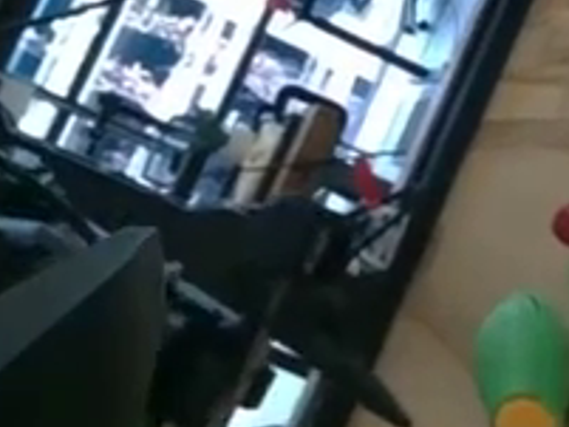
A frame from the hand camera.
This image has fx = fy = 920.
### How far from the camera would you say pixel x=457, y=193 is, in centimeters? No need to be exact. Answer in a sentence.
Looking through the camera, pixel x=457, y=193 is about 74 cm away.

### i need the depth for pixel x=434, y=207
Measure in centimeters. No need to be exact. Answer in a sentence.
Pixel x=434, y=207 lies at roughly 76 cm from the camera.

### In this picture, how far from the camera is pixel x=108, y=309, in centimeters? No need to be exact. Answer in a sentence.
Pixel x=108, y=309 has a depth from the camera of 9 cm.

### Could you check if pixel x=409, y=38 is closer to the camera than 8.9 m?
Yes.

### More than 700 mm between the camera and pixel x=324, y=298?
No.

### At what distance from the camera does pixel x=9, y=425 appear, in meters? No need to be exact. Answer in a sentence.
Seen from the camera, pixel x=9, y=425 lies at a depth of 0.08 m.

